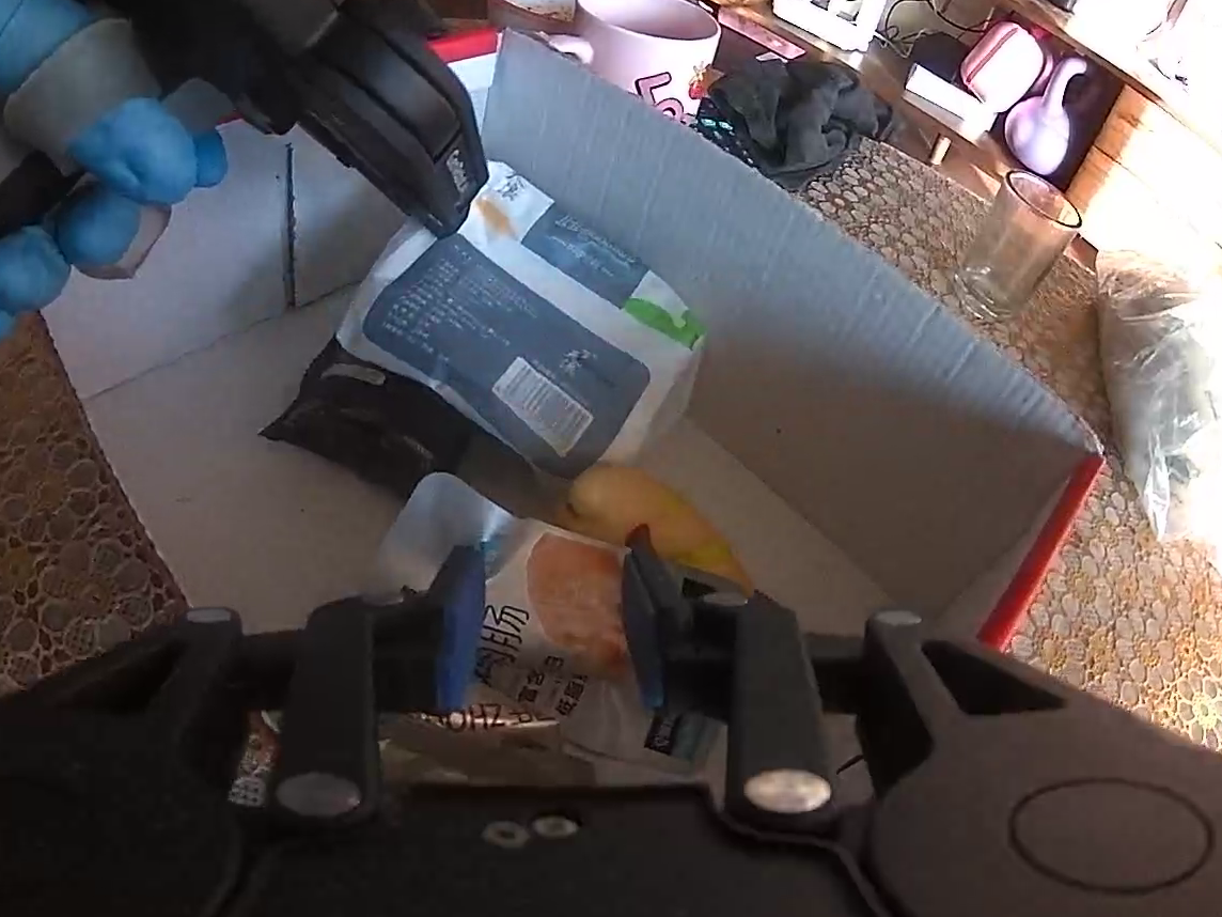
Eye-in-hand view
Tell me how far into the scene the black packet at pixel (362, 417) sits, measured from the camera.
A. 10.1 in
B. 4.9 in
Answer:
A
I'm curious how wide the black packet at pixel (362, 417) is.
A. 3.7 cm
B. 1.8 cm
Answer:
A
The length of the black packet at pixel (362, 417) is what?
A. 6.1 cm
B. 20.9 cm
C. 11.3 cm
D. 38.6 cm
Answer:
A
